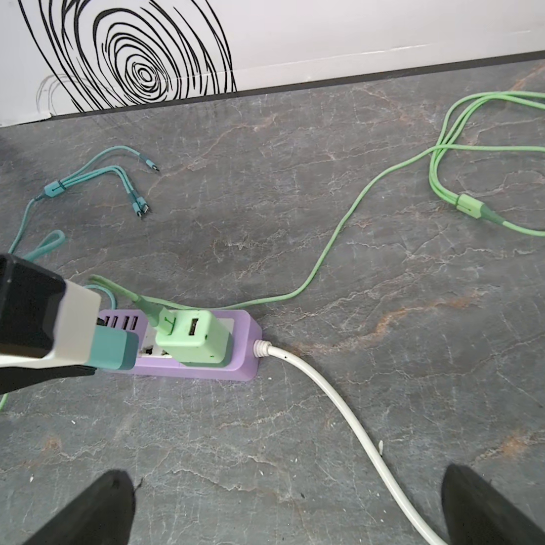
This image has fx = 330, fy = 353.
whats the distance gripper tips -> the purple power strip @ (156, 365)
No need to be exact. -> Right now, the purple power strip @ (156, 365) is 0.21 meters from the gripper tips.
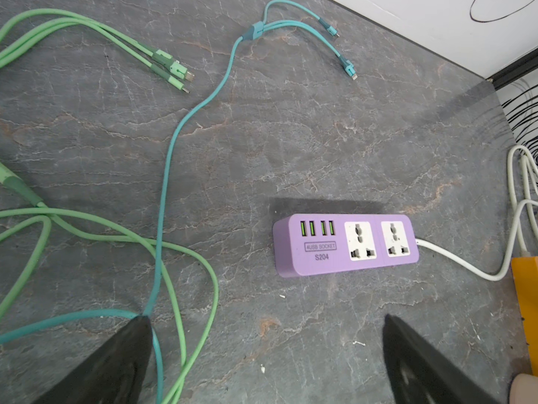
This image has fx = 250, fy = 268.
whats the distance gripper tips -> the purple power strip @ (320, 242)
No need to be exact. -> Right now, the purple power strip @ (320, 242) is 0.14 meters from the gripper tips.
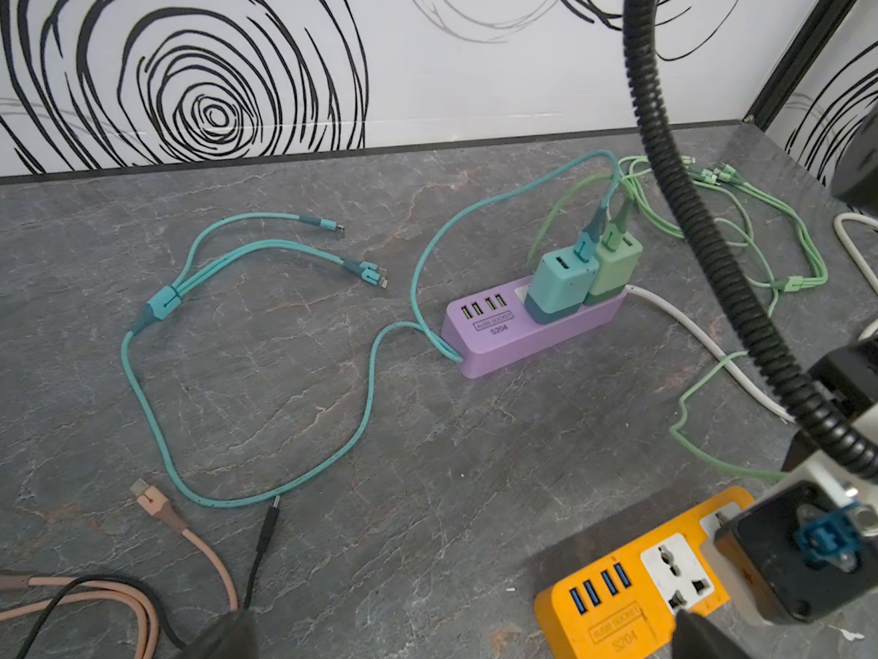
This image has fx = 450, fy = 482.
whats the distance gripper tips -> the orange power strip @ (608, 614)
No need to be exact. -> Right now, the orange power strip @ (608, 614) is 0.18 meters from the gripper tips.
